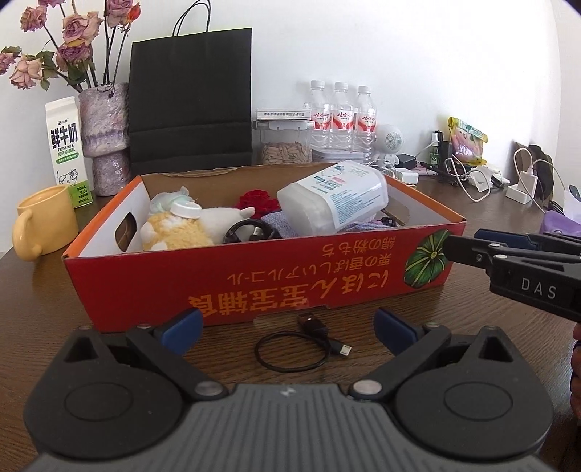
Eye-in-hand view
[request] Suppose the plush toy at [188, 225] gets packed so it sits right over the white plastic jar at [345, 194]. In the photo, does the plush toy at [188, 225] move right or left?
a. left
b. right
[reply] b
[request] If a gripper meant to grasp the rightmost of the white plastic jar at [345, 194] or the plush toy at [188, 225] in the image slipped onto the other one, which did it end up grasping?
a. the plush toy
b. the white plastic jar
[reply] a
